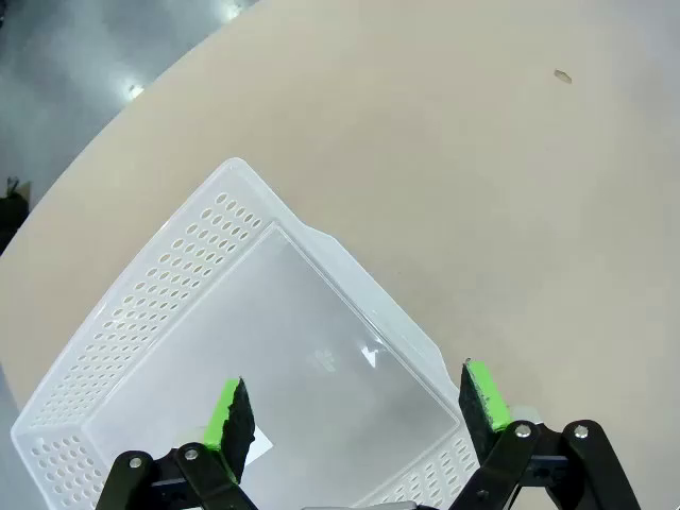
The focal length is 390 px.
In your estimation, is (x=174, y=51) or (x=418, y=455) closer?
(x=418, y=455)

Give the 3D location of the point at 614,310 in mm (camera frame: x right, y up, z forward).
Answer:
(189, -35, 215)

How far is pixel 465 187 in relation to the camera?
0.243 m

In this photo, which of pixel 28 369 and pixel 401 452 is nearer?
pixel 401 452

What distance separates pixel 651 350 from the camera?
0.675ft

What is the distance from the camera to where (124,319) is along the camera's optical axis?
0.717ft

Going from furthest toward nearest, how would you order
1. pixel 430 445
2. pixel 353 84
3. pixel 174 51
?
1. pixel 174 51
2. pixel 353 84
3. pixel 430 445

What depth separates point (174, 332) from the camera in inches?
10.35

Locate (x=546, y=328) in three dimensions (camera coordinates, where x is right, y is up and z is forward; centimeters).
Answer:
(13.4, -4.4, 22.2)

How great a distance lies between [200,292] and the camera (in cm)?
25.9

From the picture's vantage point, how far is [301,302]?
0.819 ft

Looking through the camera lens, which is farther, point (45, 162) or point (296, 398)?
point (45, 162)

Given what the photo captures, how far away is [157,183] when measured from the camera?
10.96 inches

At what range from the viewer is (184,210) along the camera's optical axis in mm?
190

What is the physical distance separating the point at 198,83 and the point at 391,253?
214mm

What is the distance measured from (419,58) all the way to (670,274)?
25.3cm

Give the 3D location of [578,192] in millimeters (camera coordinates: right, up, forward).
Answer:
(166, 47, 230)

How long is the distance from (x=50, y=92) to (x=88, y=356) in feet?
6.644

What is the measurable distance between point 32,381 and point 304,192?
12.86 inches

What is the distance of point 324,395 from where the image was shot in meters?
0.239

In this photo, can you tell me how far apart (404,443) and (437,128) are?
0.213 metres

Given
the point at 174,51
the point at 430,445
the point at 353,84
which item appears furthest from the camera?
the point at 174,51

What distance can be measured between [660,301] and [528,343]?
0.115 meters
